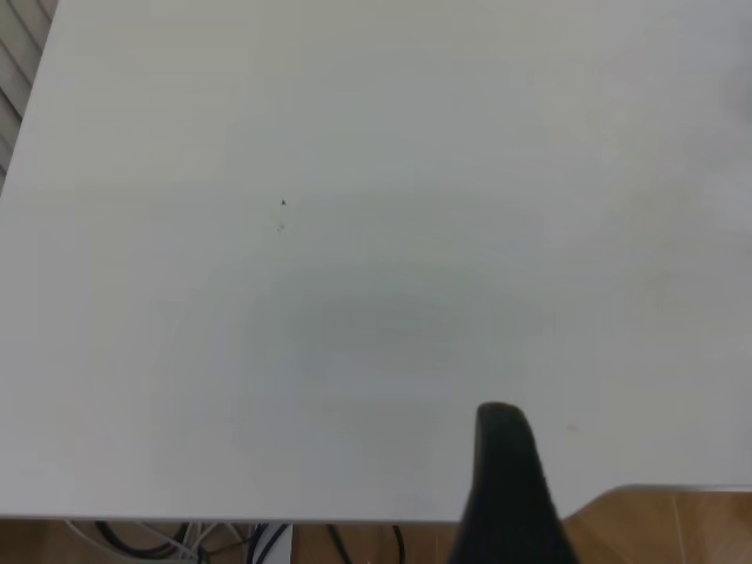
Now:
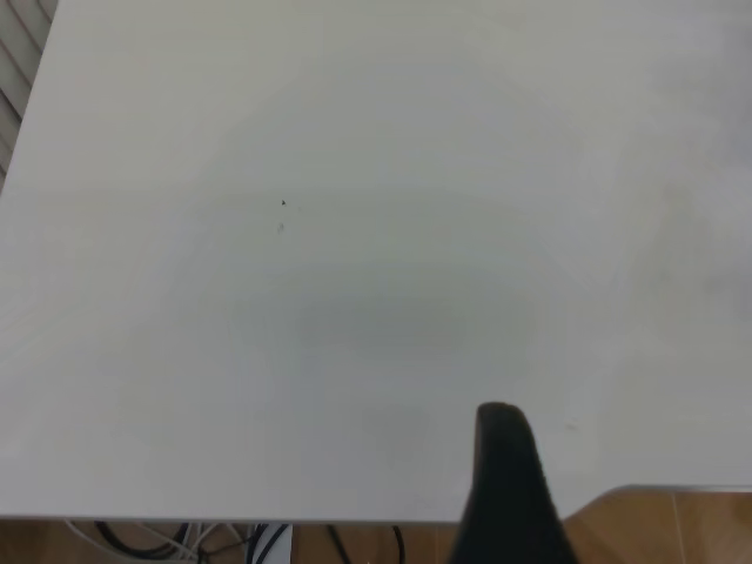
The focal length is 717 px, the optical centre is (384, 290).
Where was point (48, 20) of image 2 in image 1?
[48, 20]
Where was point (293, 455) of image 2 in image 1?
[292, 455]
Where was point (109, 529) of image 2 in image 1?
[110, 529]
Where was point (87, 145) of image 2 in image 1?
[87, 144]
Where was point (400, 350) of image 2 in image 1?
[399, 350]
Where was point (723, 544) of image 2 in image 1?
[723, 545]
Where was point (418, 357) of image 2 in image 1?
[418, 357]
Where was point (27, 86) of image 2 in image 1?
[27, 85]
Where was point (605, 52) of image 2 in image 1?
[605, 51]
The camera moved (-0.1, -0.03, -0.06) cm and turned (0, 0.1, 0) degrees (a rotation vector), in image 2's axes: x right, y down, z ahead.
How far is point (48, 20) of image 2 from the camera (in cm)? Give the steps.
Match in image 1: (48, 20)
Lens distortion: small
With the camera's turn undone = (48, 20) rotated by (0, -0.1, 0) degrees = (46, 20)
Disparity in x = 46 - 48 = -2 px, too small to triangulate
Depth ≈ 71.5 cm
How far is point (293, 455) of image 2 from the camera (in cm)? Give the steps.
Match in image 1: (292, 455)
Lens distortion: small
With the camera's turn undone = (292, 455) rotated by (0, -0.1, 0) degrees = (291, 455)
Disparity in x = 291 - 293 = -2 px, too small to triangulate
Depth ≈ 47.4 cm
